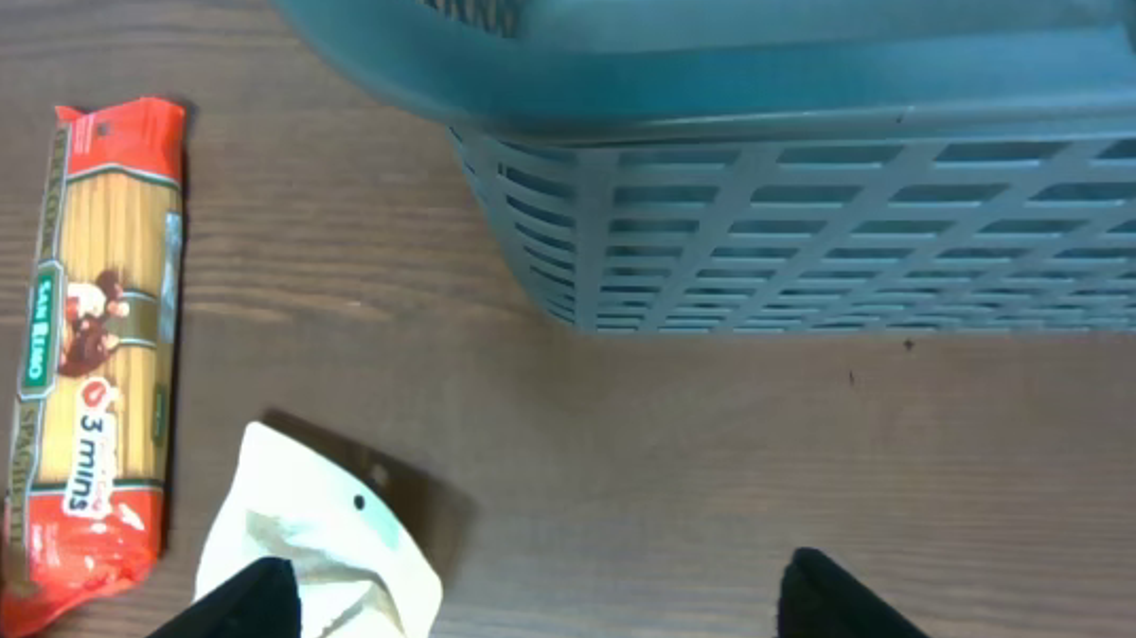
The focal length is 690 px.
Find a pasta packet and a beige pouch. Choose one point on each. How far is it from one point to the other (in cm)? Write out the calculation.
Pasta packet: at (94, 403), depth ≈ 36.2 cm
Beige pouch: at (299, 514), depth ≈ 35.5 cm
Gap in the image plane ≈ 12.5 cm
Depth gap = 36.2 − 35.5 = 0.7 cm
Distance = √(gap in the image plane² + depth gap²) = √(12.5² + 0.7²) = 12.5 cm
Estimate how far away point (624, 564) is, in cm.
35.6
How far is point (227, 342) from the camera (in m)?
0.403
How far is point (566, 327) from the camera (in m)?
0.392
